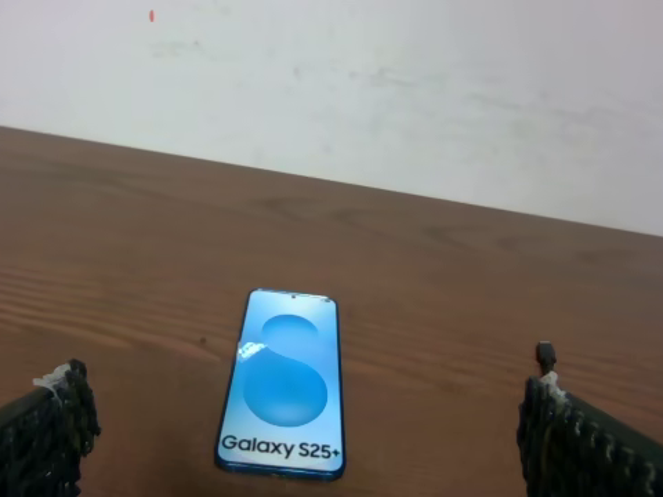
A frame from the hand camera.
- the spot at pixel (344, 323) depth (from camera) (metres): 0.37
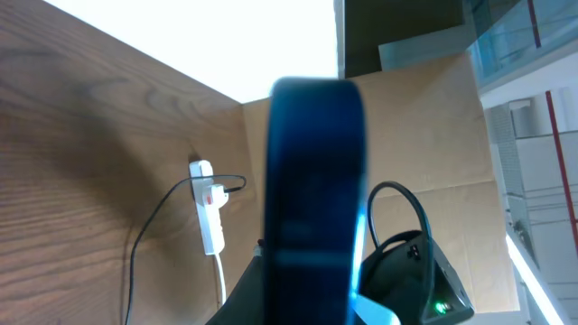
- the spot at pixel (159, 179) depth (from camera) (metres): 0.53
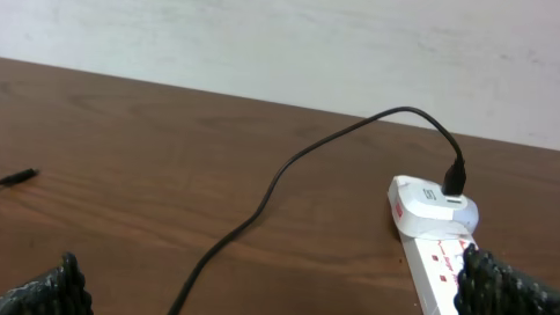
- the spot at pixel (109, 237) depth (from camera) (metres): 0.32
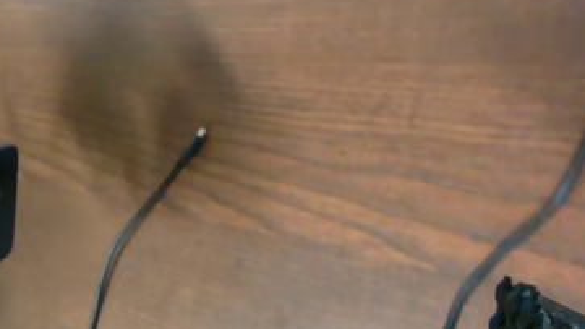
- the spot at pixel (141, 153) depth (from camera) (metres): 0.42
